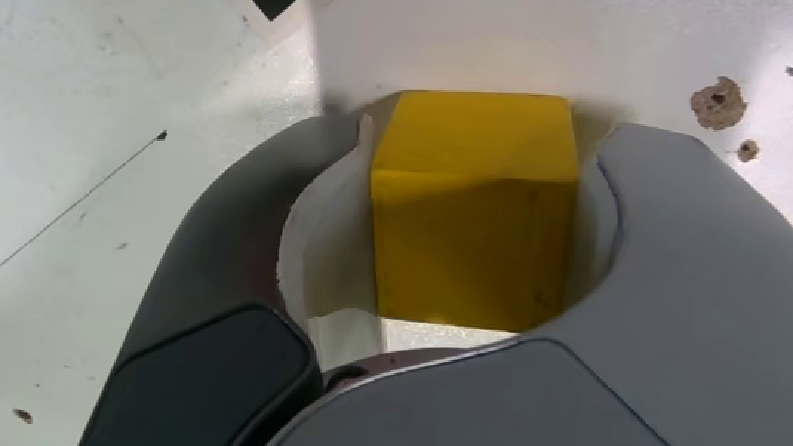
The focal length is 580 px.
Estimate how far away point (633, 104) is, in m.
0.133
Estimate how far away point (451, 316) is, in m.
0.118
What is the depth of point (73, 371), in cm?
24.8
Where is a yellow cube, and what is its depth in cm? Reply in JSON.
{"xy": [473, 171], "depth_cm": 10.5}
